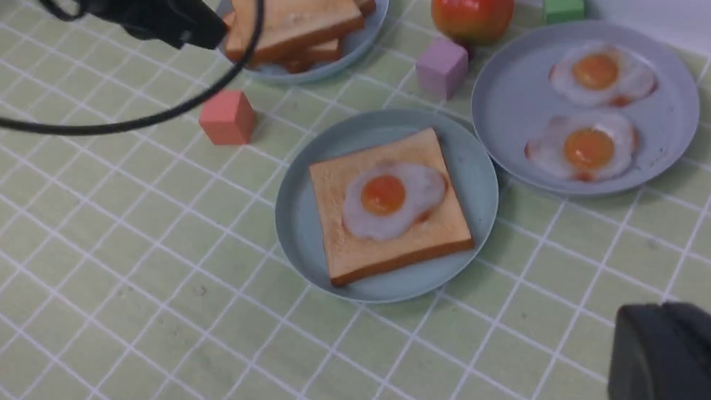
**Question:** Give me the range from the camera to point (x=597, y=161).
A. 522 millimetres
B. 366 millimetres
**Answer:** A

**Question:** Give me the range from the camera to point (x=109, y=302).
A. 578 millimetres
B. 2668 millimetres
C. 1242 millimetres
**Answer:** A

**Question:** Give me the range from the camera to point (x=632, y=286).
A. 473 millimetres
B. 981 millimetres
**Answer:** A

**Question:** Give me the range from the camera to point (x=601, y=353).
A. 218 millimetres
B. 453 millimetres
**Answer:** B

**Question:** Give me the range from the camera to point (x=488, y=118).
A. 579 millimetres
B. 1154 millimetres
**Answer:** A

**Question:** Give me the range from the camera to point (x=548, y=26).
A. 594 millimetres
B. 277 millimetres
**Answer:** A

